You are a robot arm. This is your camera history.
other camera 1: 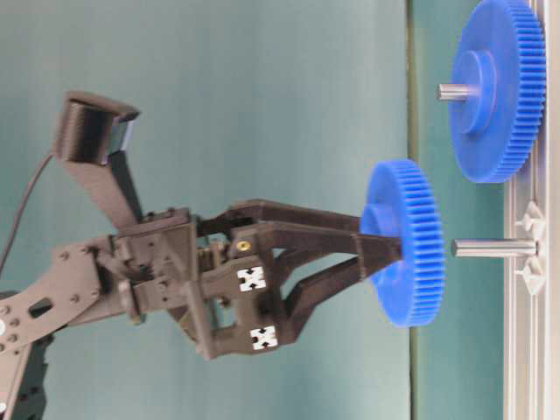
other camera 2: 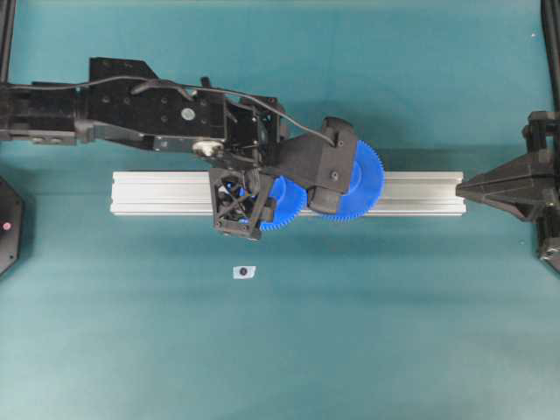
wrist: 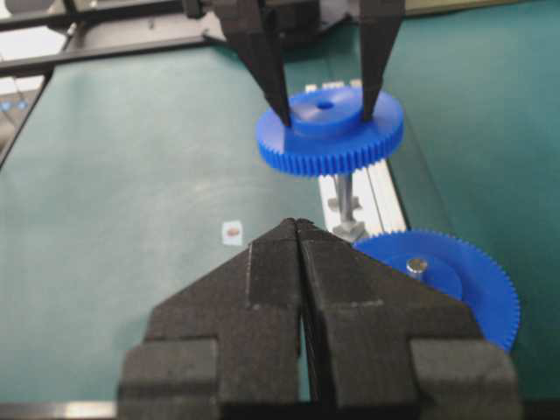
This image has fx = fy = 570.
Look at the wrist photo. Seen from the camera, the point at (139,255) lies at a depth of 0.543 m.
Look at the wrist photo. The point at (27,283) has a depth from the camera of 0.535 m.
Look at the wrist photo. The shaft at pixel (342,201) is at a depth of 0.470 m.
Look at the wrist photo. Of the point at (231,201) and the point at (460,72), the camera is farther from the point at (460,72).
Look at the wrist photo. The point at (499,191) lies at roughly 0.546 m from the camera.
